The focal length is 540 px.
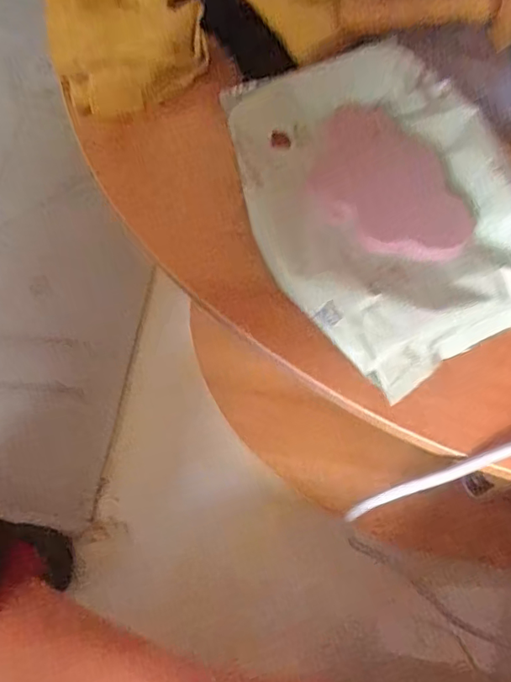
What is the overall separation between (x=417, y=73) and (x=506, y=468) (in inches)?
9.14

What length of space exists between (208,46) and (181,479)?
51.6 cm

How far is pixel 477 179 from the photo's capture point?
0.290 metres

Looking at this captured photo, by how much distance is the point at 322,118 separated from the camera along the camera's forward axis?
13.03 inches

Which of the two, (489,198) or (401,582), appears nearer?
(489,198)

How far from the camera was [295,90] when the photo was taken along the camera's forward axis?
331 millimetres

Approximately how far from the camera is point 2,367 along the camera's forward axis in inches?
32.47

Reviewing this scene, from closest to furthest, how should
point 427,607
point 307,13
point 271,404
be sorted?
point 307,13 < point 427,607 < point 271,404

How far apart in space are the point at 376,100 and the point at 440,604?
593mm

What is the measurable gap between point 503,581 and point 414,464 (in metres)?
0.176

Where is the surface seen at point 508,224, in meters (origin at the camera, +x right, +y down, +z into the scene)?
(0.128, -0.058, 0.267)

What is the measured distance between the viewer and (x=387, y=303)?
262mm

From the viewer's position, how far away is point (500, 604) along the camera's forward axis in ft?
2.014

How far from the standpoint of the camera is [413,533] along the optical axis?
66.6 cm

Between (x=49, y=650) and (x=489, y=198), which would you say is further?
(x=489, y=198)

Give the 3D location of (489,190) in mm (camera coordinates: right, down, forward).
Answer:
(124, -79, 282)

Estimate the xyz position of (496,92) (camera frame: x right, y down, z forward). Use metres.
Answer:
(0.155, -0.158, 0.347)

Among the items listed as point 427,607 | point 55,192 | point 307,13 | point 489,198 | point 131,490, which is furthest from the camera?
point 55,192

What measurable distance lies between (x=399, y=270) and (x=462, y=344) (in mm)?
50

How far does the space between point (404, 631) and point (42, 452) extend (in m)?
0.561

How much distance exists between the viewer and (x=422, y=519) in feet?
2.179

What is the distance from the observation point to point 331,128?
329 millimetres

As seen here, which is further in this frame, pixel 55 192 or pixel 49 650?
pixel 55 192
